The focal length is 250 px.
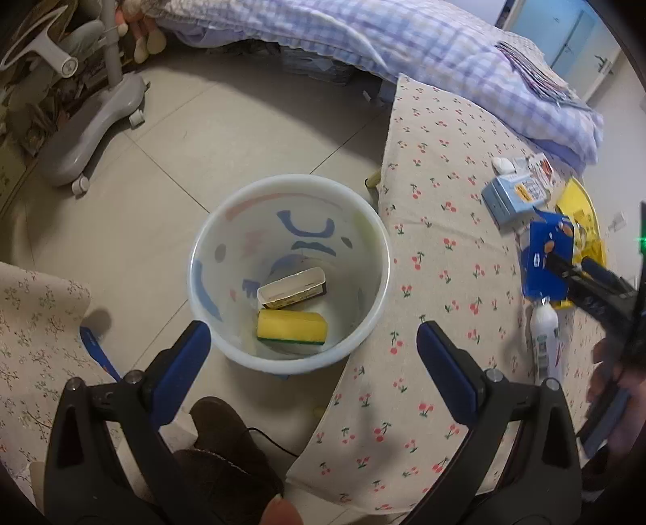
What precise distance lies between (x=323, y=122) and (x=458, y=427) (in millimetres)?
787

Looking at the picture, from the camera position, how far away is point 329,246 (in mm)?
346

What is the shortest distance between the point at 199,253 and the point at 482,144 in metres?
0.404

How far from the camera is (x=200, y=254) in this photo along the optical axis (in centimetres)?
22.1

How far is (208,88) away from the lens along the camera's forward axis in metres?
0.737

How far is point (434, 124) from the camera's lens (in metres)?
0.293

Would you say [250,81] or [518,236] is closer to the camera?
[518,236]

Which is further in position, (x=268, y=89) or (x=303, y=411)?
(x=268, y=89)

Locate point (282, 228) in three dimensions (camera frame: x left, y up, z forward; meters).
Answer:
(0.040, 0.033, 0.318)

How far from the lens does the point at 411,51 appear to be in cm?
36.0

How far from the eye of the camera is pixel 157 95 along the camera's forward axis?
0.722 meters

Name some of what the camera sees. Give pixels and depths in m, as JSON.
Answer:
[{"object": "yellow sponge", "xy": [291, 327], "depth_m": 0.301}, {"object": "low table", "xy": [444, 242], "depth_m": 0.222}, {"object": "small carton", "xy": [293, 288], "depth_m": 0.321}]

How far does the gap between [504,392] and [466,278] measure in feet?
0.588

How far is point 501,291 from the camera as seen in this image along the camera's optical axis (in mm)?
204

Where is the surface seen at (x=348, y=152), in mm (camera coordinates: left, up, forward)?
(-98, 288, 659)

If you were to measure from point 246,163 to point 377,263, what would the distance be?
0.524m

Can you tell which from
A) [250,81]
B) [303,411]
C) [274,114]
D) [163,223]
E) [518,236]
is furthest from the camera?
[250,81]

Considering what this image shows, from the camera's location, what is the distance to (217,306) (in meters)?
0.236
